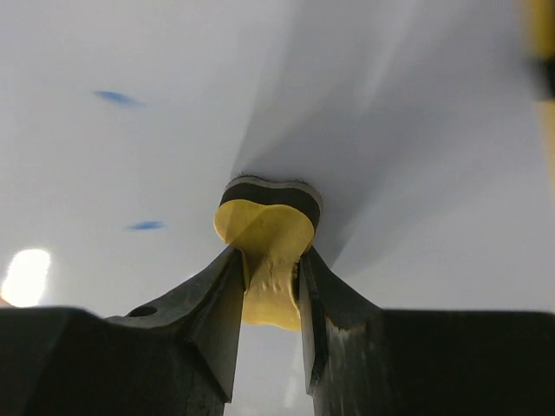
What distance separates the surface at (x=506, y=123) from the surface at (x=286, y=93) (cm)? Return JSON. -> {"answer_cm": 7.8}
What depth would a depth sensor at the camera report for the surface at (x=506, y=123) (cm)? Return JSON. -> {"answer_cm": 11.8}
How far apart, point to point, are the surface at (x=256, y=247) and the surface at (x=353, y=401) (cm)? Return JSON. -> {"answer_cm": 8.1}
